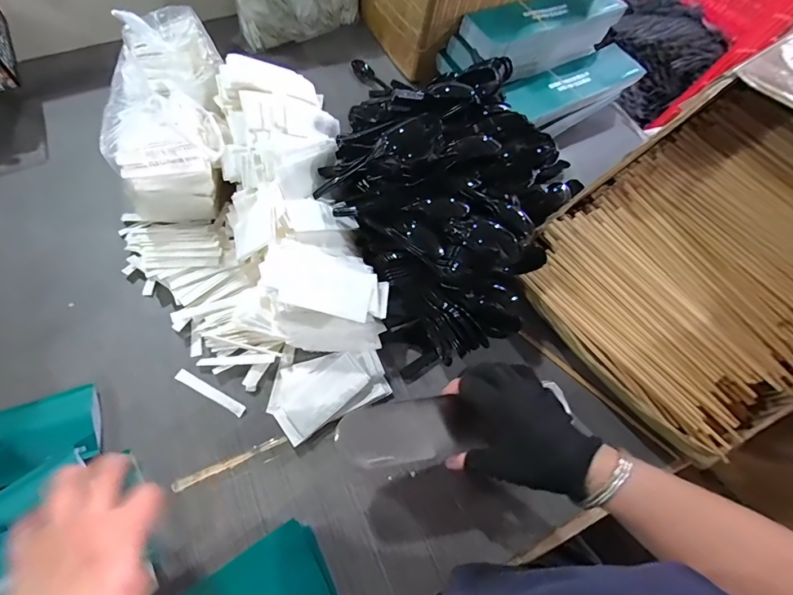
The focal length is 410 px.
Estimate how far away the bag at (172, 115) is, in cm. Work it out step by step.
Endpoints: (167, 7), (167, 223)
Physical size ~ 28.9 cm
Apparent size = 223 - 7 = 216 px
Distance = focal length * physical size / apparent size = 410 * 28.9 / 216 = 54.9 cm
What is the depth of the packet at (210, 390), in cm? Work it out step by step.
Endpoints: (177, 372), (244, 413)
Physical size ~ 9.0 cm
Apparent size = sqrt((244 - 177)**2 + (413 - 372)**2) = 79 px
Distance = focal length * physical size / apparent size = 410 * 9.0 / 79 = 46.7 cm
